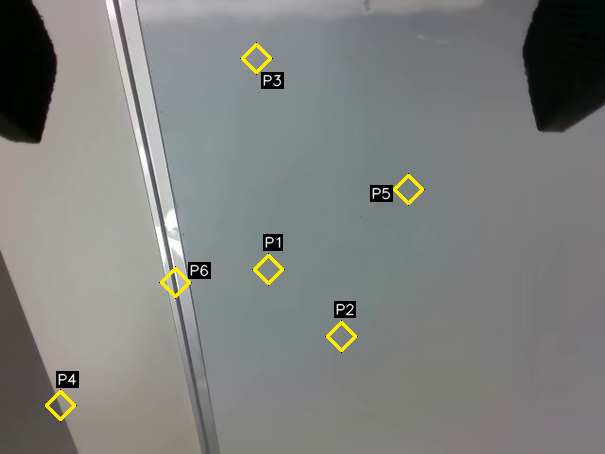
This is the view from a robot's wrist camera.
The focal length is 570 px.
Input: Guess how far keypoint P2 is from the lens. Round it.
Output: roughly 0.47 metres
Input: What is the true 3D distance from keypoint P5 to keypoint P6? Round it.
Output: roughly 0.19 metres
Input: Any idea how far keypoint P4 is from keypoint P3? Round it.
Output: roughly 0.39 metres
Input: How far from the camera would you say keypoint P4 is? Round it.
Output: roughly 0.54 metres
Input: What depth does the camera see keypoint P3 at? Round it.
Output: roughly 0.34 metres
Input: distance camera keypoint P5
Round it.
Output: roughly 0.39 metres
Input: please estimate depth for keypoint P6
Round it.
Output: roughly 0.45 metres
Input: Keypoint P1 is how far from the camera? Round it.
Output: roughly 0.43 metres
